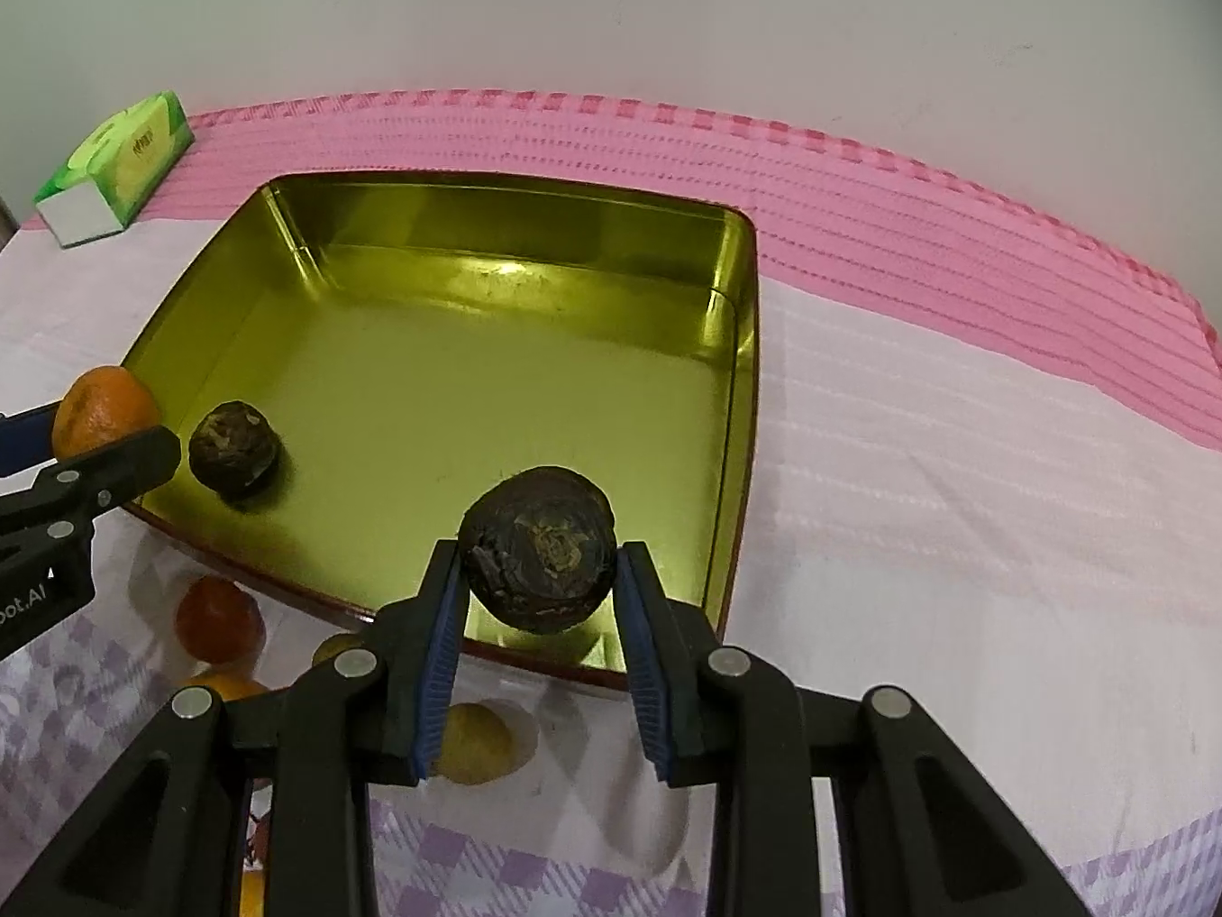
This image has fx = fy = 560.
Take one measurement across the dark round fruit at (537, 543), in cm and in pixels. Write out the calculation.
Physical span ≈ 3.5 cm
Opposite edges: (520, 473), (560, 631)
Apparent span = √((560 − 520)² + (631 − 473)²) = 163 px
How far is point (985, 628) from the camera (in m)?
0.15
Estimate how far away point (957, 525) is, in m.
0.17
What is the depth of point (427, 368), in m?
0.23
